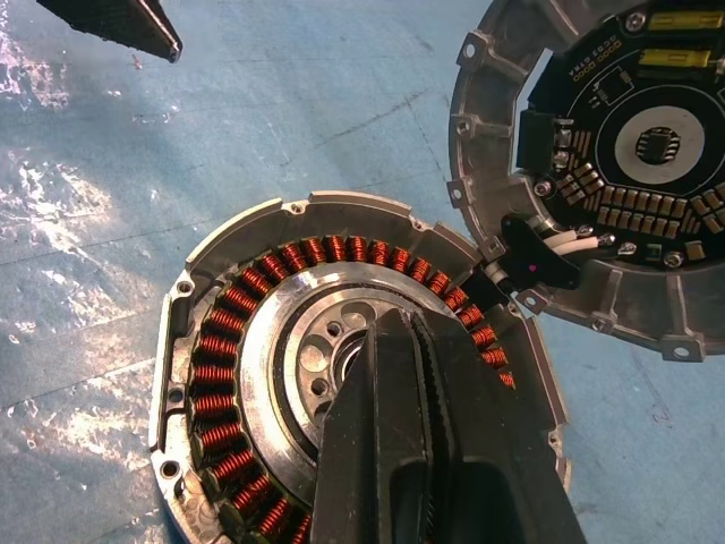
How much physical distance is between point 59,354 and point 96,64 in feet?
0.361

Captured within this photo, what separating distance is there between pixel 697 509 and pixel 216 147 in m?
0.214

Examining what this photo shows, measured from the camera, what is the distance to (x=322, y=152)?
17.9 centimetres

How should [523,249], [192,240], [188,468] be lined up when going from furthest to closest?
[192,240] > [523,249] > [188,468]

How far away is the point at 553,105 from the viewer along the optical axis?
105 millimetres

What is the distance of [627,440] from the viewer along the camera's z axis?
0.158 meters

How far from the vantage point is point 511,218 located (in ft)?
0.374

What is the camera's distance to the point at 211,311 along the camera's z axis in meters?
0.105

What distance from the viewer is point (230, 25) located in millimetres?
196

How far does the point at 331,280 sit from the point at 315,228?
1.8cm

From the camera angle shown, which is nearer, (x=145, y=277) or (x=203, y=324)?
(x=203, y=324)

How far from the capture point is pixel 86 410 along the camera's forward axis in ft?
0.356

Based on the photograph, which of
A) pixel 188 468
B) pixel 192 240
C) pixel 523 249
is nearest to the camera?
pixel 188 468

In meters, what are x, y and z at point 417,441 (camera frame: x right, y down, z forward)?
(0.008, 0.023, 0.061)

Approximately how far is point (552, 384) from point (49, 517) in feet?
0.405

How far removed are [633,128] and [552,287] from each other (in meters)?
0.040

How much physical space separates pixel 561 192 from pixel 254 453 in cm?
9.4

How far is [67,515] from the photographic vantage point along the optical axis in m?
0.097

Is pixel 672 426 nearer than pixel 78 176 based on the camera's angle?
No

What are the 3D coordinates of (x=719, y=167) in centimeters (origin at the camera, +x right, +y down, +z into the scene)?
(7.3, -2.1, 8.9)

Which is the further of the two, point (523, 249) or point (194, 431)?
point (523, 249)

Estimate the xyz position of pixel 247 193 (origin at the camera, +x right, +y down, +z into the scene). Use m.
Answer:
(-0.038, -0.028, 0.156)

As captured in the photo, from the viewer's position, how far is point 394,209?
0.123 m
